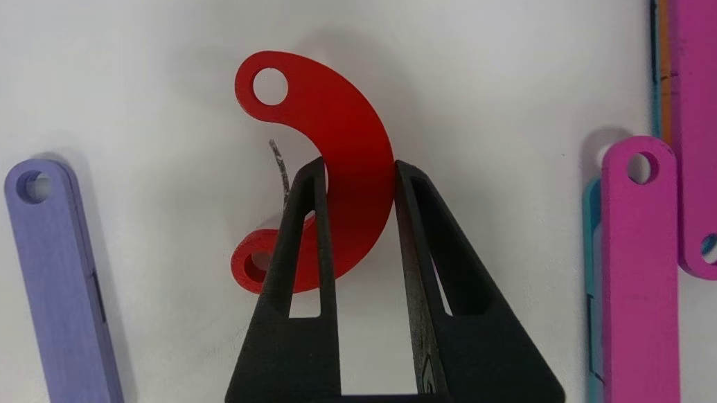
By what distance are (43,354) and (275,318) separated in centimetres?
9.7

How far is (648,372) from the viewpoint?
13.1 centimetres

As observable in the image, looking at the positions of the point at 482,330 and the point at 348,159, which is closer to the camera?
the point at 482,330

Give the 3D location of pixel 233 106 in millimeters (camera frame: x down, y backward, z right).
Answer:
(-30, -138, -39)

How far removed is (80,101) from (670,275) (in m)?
0.185

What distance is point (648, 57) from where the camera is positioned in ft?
0.477

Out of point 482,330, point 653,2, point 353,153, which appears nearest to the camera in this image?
point 482,330

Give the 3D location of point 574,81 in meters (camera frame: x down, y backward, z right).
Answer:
(-0.038, -0.144, 0.068)

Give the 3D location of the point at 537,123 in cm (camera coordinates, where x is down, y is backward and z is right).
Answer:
(-2.5, -14.4, 5.6)

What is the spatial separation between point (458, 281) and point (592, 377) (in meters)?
0.078

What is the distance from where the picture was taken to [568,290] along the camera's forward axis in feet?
0.474

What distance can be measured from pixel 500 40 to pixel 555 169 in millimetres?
44

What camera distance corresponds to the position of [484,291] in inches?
3.34

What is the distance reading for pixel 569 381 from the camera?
14.5cm

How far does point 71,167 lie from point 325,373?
11.5cm

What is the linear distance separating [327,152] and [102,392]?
0.098 meters

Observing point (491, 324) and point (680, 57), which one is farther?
point (680, 57)

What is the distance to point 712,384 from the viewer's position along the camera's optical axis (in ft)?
0.483

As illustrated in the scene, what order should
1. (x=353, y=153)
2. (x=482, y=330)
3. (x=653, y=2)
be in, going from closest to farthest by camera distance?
1. (x=482, y=330)
2. (x=353, y=153)
3. (x=653, y=2)

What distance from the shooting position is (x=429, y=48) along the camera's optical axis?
0.141 m

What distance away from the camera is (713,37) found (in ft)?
0.436

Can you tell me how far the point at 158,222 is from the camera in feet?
0.450

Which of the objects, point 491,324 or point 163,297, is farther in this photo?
point 163,297
